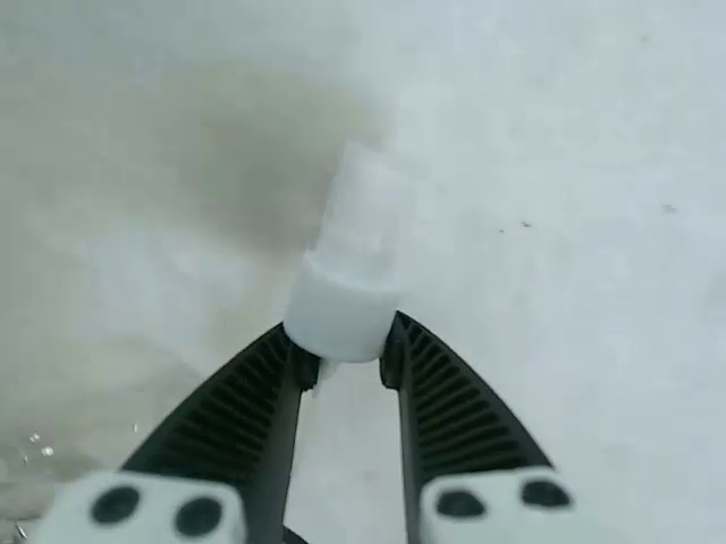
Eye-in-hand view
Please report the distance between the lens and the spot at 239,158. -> 133mm
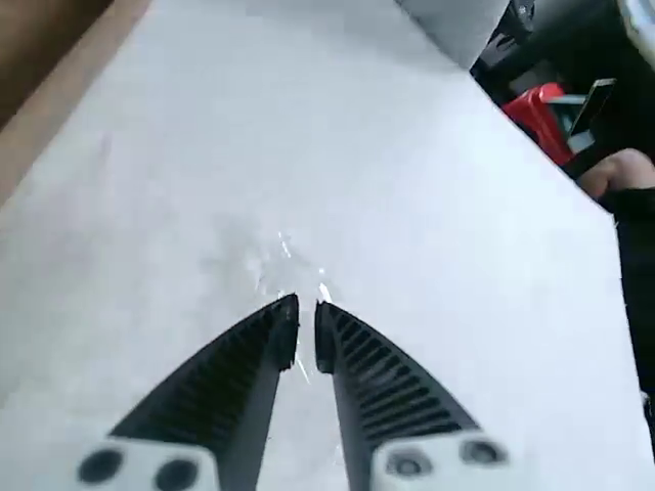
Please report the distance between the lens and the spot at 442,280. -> 337mm
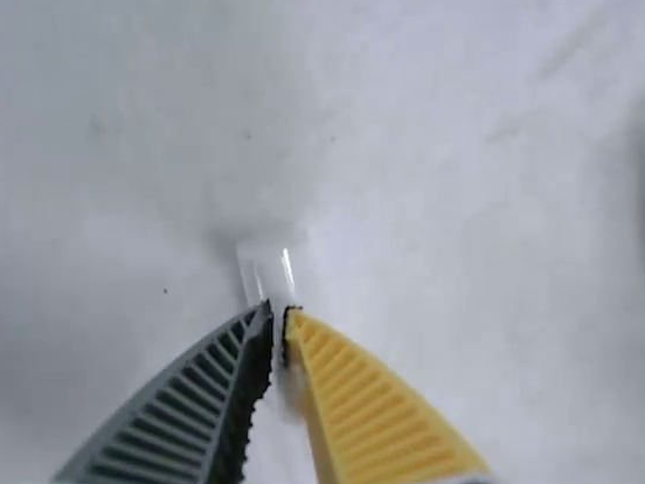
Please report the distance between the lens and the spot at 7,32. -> 116mm
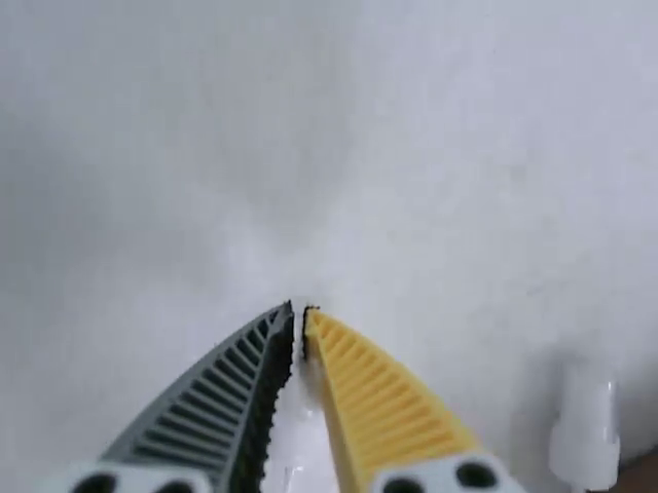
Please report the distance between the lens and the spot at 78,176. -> 134mm
